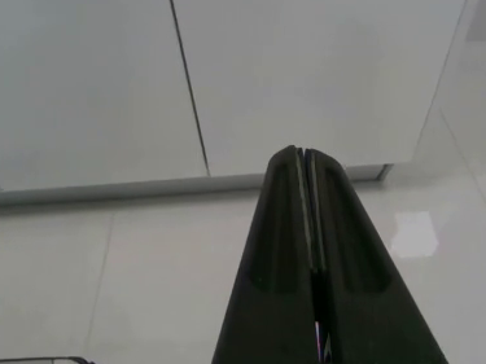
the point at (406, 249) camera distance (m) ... 0.803
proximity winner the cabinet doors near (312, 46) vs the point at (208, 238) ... cabinet doors near (312, 46)
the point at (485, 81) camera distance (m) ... 1.097
